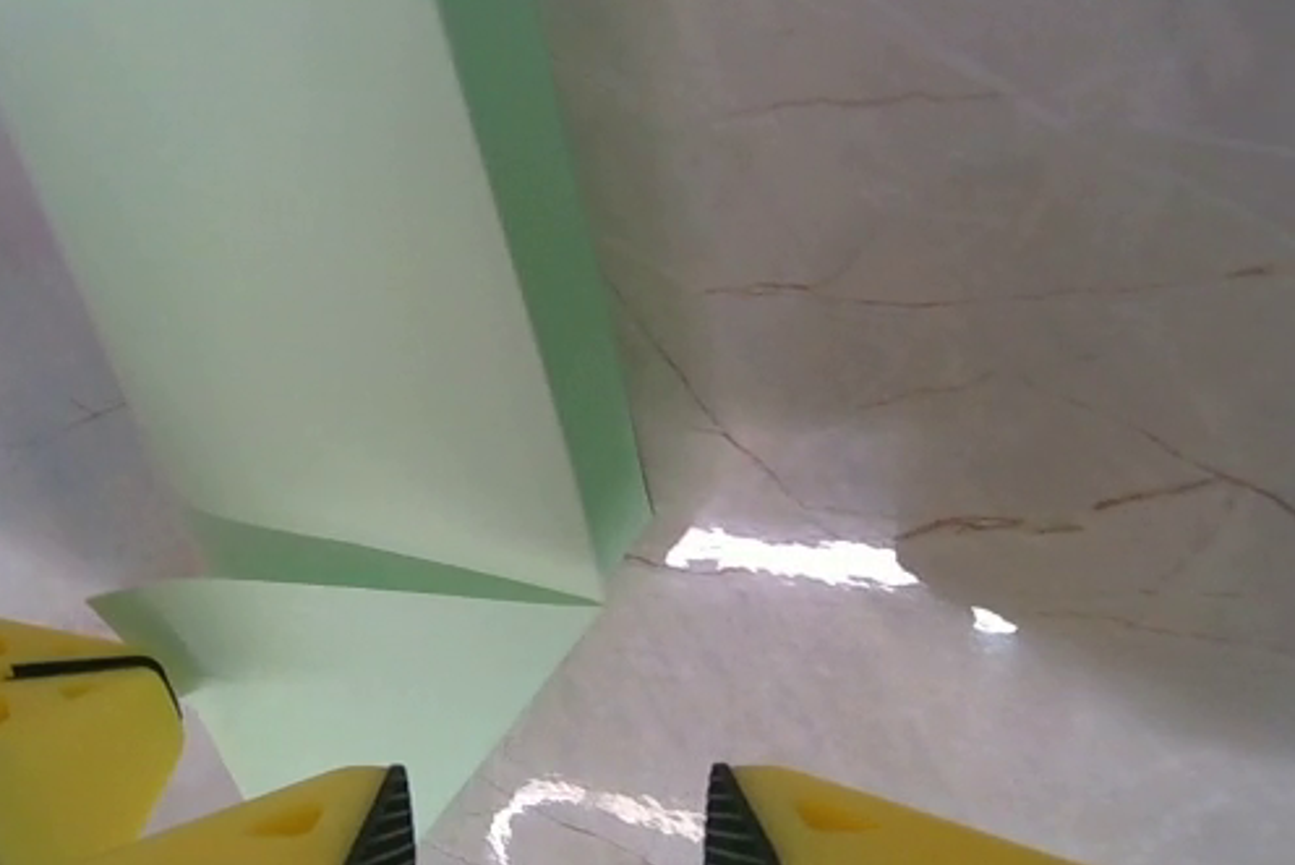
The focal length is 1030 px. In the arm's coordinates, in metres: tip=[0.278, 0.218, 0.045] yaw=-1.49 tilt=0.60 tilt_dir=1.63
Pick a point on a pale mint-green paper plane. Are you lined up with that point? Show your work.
Pale mint-green paper plane: at (249, 14)
Spot straight below the gripper: (729, 619)
Error right in the image ≈ -0.061 m
Error up in the image ≈ 0.065 m
Image right, in the arm's axes = (cos(yaw), sin(yaw)) = (cos(-1.49), sin(-1.49)) = (0.081, -0.997)
Image up, in the arm's axes = (-sin(yaw), cos(yaw)) = (0.997, 0.081)
Move = error right × image right + error up × image up = -0.061 × (0.081, -0.997) + 0.065 × (0.997, 0.081) = (0.060, 0.066) m
Target = tip + move = (0.278, 0.218) + (0.060, 0.066) = (0.338, 0.284) m
Distance to move = √(0.060² + 0.066²) = 0.089 m
Lined up (within 0.02 m)? 0.089 ≥ 0.02, so no
